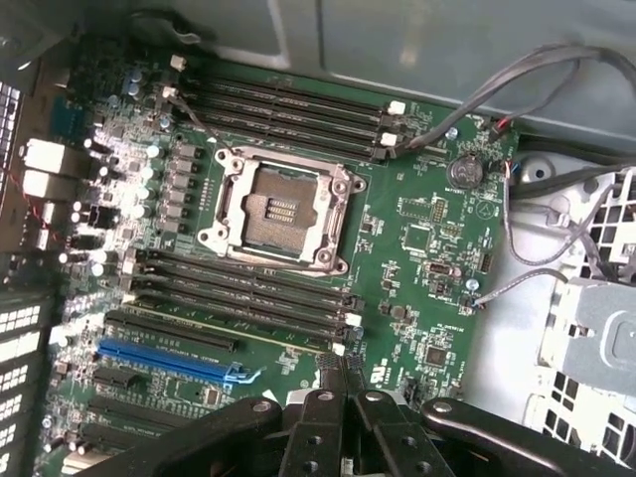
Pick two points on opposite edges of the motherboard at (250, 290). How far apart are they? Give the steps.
Real size ≈ 28.2 cm
Edges: (59, 254), (472, 333)
Apparent size = sqrt((472 - 59)^2 + (333 - 254)^2) = 420 px
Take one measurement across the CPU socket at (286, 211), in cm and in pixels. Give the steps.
Real size ≈ 8.4 cm
Edges: (218, 198), (341, 223)
Apparent size = sqrt((341 - 218)^2 + (223 - 198)^2) = 126 px
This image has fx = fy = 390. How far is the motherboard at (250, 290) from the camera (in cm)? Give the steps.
Distance from the camera = focal length * real size / apparent size = 390 * 28.2 / 420 = 26.2 cm
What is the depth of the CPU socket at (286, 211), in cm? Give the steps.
Distance from the camera = focal length * real size / apparent size = 390 * 8.4 / 126 = 26.0 cm
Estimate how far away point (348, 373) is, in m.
0.136
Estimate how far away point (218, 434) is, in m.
0.086
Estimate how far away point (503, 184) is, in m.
0.258
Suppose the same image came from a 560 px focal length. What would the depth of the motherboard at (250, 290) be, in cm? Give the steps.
Distance from the camera = focal length * real size / apparent size = 560 * 28.2 / 420 = 37.6 cm
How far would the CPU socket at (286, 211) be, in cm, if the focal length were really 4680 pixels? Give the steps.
Distance from the camera = focal length * real size / apparent size = 4680 * 8.4 / 126 = 312.0 cm
